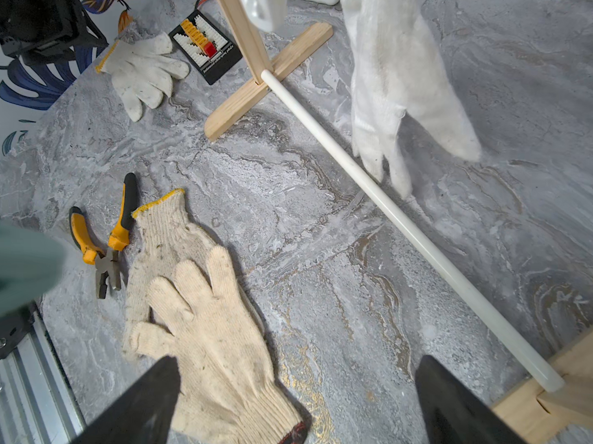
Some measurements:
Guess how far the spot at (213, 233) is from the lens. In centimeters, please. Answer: 33.9
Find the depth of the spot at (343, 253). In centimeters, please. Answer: 28.6
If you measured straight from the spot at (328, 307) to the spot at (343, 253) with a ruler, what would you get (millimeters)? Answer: 52
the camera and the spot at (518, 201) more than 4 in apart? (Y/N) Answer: Y
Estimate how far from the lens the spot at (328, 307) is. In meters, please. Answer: 0.274
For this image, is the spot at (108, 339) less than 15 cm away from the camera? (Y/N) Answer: N
